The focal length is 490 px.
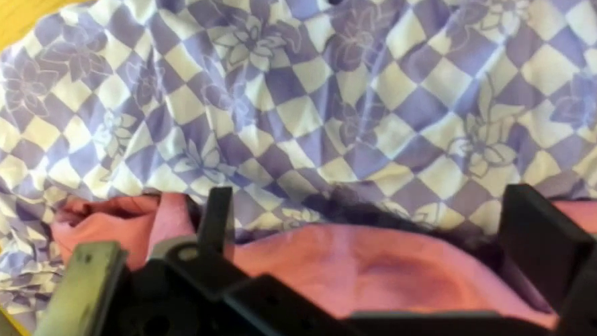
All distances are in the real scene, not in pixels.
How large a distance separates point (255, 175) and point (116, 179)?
0.062 meters

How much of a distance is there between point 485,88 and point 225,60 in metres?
0.103

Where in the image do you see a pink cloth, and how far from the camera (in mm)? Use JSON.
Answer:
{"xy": [375, 274], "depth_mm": 199}

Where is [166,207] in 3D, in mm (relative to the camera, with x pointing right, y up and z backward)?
(-61, -18, -228)

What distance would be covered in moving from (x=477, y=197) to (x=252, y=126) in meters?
0.095

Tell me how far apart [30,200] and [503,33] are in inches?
9.44

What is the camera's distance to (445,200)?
200mm

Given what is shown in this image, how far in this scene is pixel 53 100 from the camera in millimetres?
229

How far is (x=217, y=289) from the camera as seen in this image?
100mm

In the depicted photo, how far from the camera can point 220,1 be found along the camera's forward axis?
21.2cm

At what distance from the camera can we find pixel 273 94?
0.668 ft

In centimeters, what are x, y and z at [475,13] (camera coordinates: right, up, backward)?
(6.7, 5.9, -18.8)

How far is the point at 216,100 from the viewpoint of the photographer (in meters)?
0.215

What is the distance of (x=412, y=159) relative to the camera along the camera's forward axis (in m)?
0.195

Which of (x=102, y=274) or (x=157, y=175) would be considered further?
(x=157, y=175)

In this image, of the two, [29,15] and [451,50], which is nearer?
[451,50]

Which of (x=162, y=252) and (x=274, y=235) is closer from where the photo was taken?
(x=162, y=252)

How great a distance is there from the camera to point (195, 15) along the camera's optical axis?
0.689ft

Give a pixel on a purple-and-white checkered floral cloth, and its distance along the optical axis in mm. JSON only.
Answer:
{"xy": [316, 92], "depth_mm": 203}
